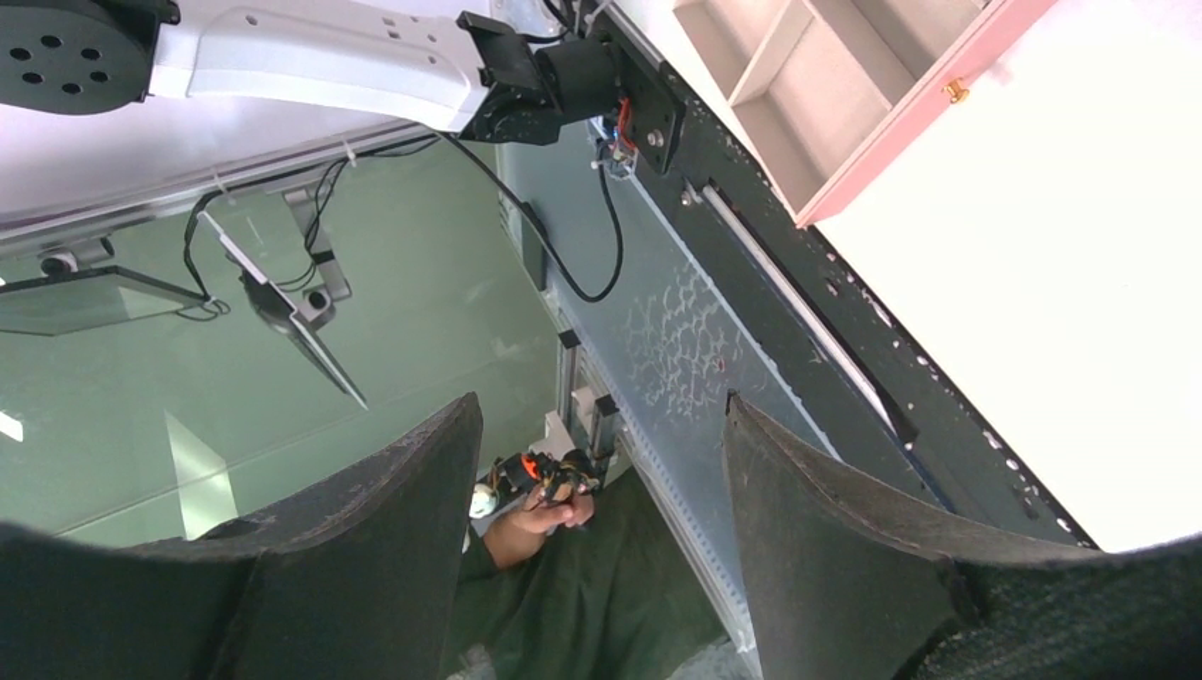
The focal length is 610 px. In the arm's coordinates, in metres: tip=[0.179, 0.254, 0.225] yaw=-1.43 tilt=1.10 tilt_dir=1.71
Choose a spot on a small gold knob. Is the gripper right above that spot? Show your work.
Small gold knob: pixel (953, 88)
Going straight down, the gripper lands at: (1149, 171)
Gap right in the picture ≈ -0.073 m
Gap up in the picture ≈ 0.001 m
Picture right, in the arm's axes = (cos(yaw), sin(yaw)) = (cos(-1.43), sin(-1.43)) = (0.140, -0.990)
Picture up, in the arm's axes = (-sin(yaw), cos(yaw)) = (0.990, 0.140)
Move = gap right × picture right + gap up × picture up = -0.073 × (0.140, -0.990) + 0.001 × (0.990, 0.140) = (-0.009, 0.072) m
New position = tip + move = (0.179, 0.254) + (-0.009, 0.072) = (0.170, 0.326) m
Length of the move = √((-0.009)² + 0.072²) = 0.073 m
Lined up (within 0.02 m)? 0.073 ≥ 0.02, so no
